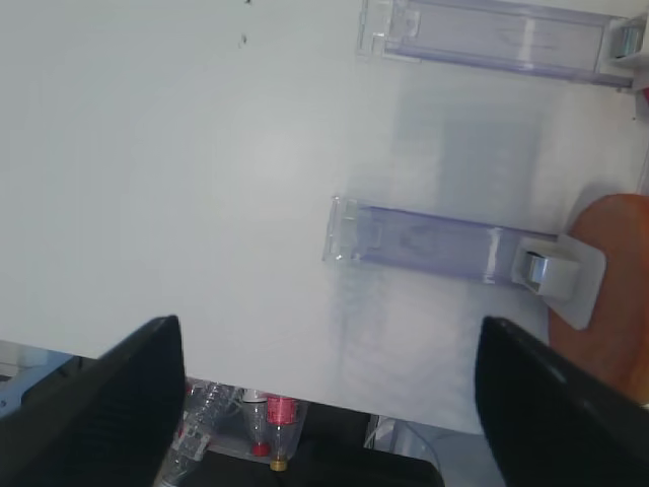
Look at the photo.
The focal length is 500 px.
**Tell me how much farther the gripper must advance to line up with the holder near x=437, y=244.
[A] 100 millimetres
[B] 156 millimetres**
B

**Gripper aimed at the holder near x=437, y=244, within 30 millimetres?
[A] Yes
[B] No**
B

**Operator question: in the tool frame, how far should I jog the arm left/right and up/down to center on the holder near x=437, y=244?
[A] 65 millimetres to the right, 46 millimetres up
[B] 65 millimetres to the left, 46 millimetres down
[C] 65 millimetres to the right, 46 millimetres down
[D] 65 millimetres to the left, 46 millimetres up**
C

